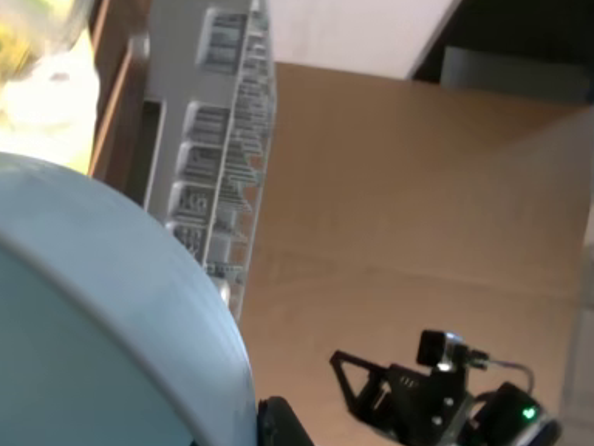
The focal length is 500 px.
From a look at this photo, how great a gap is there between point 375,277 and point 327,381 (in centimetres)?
24.5

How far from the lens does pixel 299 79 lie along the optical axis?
1.088 m

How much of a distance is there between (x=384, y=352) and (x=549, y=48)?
27.17 inches

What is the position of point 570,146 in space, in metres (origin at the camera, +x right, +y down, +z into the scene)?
(0.555, -0.156, 1.093)

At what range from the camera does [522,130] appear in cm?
109.3

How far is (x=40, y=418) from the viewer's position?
11.8cm

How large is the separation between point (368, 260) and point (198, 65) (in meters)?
0.678

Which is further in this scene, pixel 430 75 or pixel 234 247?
pixel 430 75

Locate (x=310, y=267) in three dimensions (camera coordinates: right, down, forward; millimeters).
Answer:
(25, 95, 1078)

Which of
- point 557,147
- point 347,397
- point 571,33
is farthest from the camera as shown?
point 557,147

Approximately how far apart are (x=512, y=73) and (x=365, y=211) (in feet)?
1.365

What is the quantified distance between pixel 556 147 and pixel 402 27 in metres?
0.425

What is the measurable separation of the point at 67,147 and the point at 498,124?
96.6 cm

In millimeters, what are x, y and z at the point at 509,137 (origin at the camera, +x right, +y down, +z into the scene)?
(435, -176, 1092)

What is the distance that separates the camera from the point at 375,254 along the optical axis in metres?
1.078

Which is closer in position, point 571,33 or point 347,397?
point 347,397

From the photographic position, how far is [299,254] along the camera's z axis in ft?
3.539

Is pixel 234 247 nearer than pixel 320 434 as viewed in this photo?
Yes

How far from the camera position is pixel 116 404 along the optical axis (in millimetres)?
116

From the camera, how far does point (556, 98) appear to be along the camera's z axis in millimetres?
1105

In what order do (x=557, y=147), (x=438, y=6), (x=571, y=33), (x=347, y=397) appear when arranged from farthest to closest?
(x=557, y=147)
(x=571, y=33)
(x=438, y=6)
(x=347, y=397)

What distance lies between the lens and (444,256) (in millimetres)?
1079

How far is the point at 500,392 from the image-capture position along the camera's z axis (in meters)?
0.543
